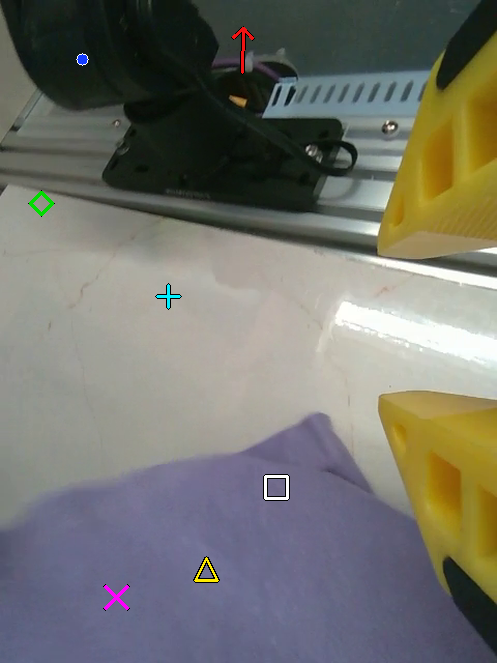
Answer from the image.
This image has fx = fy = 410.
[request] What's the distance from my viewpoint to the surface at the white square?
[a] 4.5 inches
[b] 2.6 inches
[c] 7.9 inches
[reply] c
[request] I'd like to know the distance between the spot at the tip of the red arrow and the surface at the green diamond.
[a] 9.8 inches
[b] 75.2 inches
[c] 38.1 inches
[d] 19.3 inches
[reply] a
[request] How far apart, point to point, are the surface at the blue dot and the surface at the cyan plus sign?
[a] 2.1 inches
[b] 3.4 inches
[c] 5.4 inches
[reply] c
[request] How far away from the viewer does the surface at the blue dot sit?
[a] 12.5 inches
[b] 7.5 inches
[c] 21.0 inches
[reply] b
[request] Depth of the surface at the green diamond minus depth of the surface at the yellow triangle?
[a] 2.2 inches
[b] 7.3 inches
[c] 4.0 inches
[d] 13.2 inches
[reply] b
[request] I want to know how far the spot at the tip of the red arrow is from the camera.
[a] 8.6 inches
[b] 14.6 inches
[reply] b
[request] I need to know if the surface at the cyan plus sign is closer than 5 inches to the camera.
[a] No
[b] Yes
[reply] a
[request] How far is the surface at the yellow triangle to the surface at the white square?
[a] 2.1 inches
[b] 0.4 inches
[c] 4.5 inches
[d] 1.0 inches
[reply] a
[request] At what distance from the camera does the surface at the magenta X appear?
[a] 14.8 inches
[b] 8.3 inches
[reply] b
